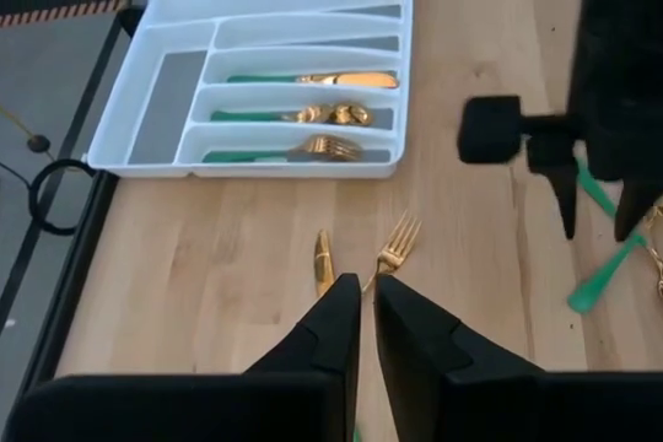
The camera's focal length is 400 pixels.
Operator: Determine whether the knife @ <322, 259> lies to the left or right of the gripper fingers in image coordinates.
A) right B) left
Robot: B
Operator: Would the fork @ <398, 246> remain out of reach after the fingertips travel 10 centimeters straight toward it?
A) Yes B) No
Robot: A
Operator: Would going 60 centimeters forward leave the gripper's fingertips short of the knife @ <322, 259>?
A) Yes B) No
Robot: B
